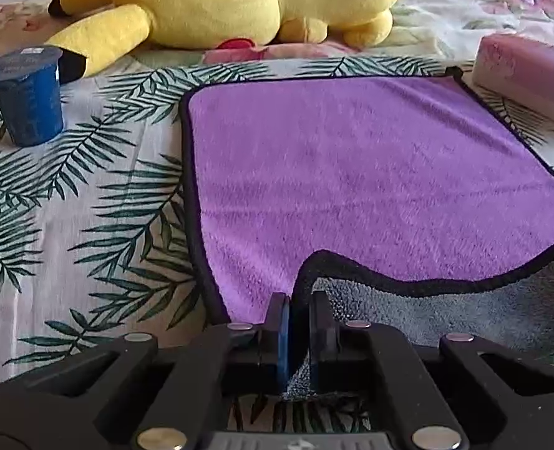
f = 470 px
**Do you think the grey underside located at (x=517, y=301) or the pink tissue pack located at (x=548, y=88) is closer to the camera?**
grey underside

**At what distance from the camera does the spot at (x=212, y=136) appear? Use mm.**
346

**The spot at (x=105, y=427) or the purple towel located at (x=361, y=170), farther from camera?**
purple towel located at (x=361, y=170)

